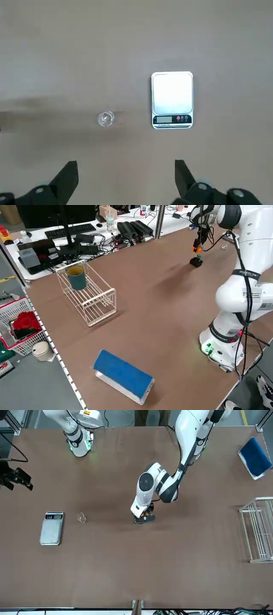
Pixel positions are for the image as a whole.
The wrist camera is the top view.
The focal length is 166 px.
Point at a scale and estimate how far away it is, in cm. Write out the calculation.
Pixel: (171, 100)
Edge pixels: (172, 71), (172, 128)
Size in the image = 128 - 71 = 57 px
Real size ≈ 20.2 cm
Depth = focal length × real size / size in the image = 166 × 20.2 / 57 = 58.8 cm
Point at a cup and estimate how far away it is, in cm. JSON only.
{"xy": [105, 119], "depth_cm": 61.7}
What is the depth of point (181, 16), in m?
0.58
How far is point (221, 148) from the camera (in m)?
0.62
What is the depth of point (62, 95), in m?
0.61
